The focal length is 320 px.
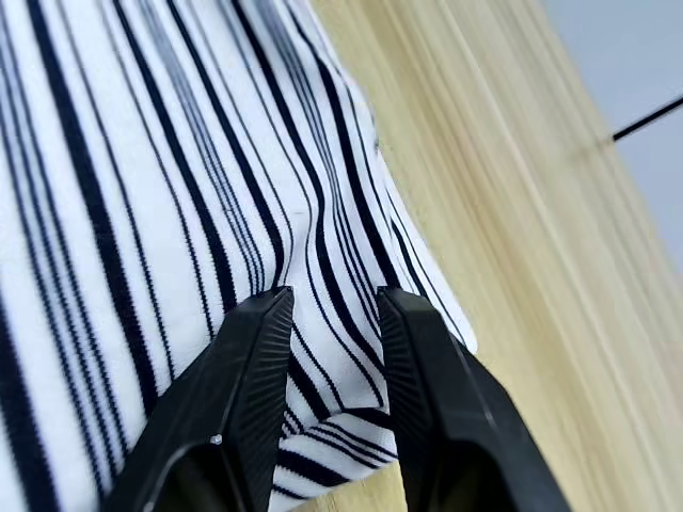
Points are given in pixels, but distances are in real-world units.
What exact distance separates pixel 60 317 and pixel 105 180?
35 millimetres

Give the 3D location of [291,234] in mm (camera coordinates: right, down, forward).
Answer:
(-16, -13, 109)

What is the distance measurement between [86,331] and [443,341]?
0.076 metres

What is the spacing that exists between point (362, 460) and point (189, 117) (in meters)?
0.117

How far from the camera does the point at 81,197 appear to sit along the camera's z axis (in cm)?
7.7

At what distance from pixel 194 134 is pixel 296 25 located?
0.267ft

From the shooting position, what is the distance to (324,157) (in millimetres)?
130

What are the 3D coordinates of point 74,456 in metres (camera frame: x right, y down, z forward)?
(-0.052, 0.036, 0.063)

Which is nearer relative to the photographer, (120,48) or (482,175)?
(120,48)

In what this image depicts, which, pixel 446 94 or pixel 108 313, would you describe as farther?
pixel 446 94

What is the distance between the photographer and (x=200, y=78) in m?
0.108

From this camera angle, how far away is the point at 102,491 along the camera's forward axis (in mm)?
63

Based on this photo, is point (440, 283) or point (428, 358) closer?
point (428, 358)

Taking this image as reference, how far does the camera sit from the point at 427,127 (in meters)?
0.196

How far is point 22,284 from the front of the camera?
0.217 ft

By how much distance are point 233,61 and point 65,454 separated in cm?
12.7

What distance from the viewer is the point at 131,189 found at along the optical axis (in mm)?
85

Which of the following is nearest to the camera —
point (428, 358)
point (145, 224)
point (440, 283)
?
point (428, 358)

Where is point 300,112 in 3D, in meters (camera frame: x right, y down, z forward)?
(-0.016, -0.065, 0.129)

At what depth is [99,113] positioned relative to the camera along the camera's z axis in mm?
86

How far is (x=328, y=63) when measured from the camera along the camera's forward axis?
0.147 meters

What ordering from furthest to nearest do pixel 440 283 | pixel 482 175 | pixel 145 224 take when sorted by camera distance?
pixel 482 175 → pixel 440 283 → pixel 145 224
